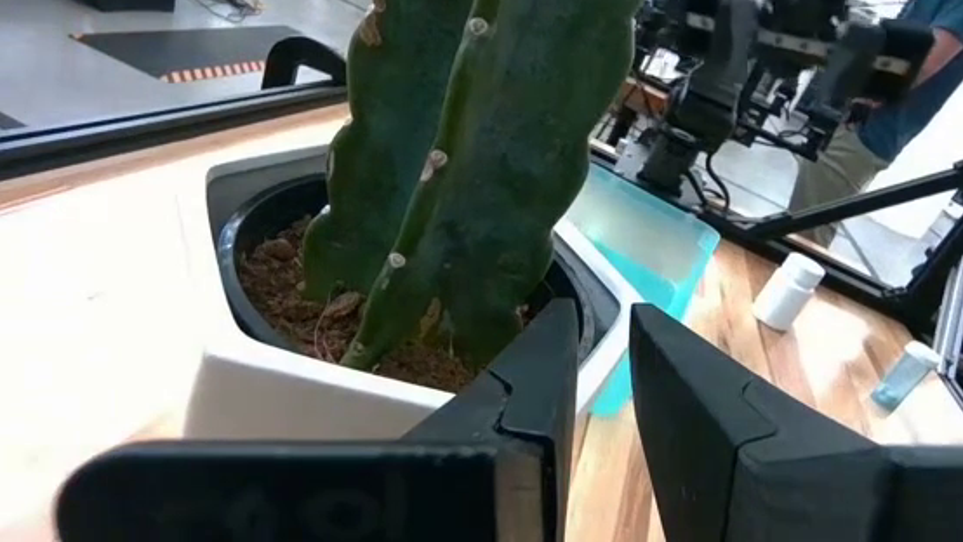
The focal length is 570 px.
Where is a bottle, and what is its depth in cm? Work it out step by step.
Location: (918, 362)
Opposite edges: (884, 407), (928, 348)
Size in the image = √((928 − 884)² + (407 − 348)²) = 74 px
True size ≈ 6.6 cm
Depth = focal length × true size / size in the image = 570 × 6.6 / 74 = 50.8 cm
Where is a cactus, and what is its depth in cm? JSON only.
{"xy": [539, 58], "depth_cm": 13.5}
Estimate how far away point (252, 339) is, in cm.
12.9
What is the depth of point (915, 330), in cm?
71.4
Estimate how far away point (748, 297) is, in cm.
61.9
